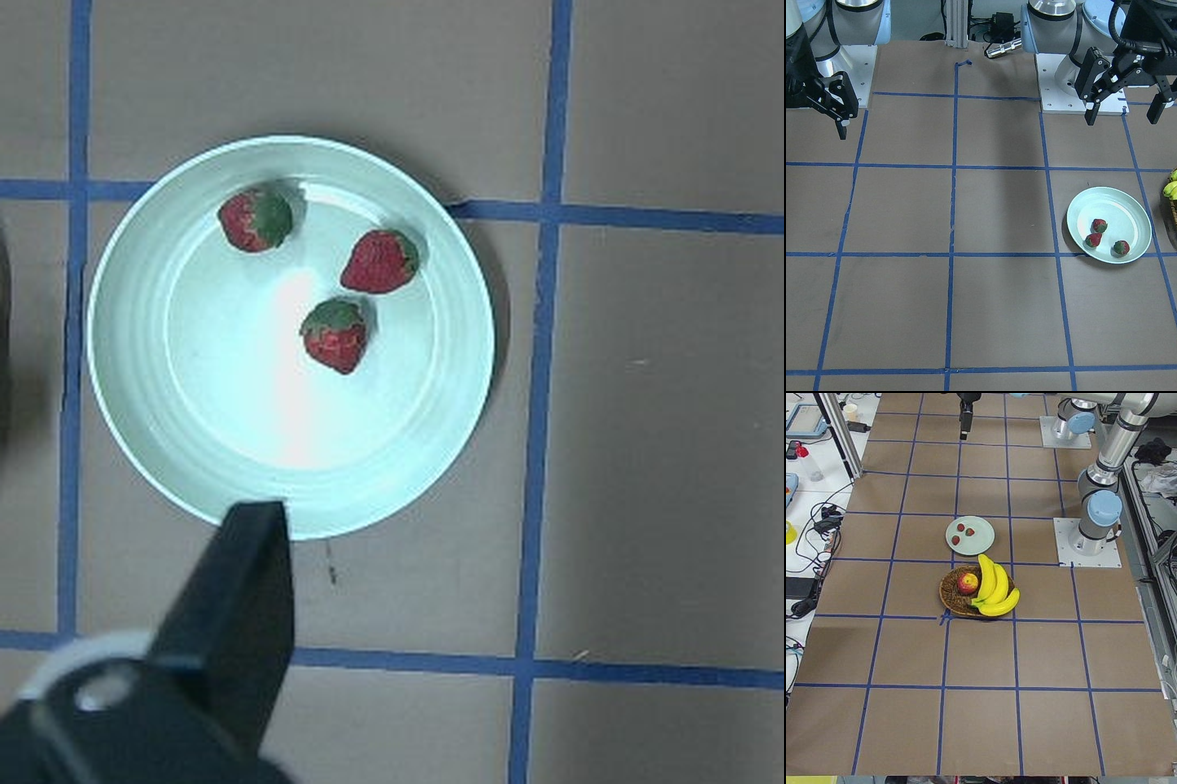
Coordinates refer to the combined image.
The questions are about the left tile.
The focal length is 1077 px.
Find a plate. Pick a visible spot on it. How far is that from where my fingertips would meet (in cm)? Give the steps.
Where the fingertips would meet: at (610, 522), depth ≈ 15.9 cm
Plate: at (194, 403), depth ≈ 54.5 cm
Forward = object depth − fingertip depth = 54.5 − 15.9 = 38.6 cm
Right of the fingertips ≈ -18.3 cm
Down from the fingertips ≈ 3.4 cm
Distance = √(forward² + right² + down²) = √(38.6² + (-18.3)² + 3.4²) = 42.9 cm
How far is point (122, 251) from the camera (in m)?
0.527
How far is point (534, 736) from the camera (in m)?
0.565
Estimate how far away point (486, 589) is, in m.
0.560
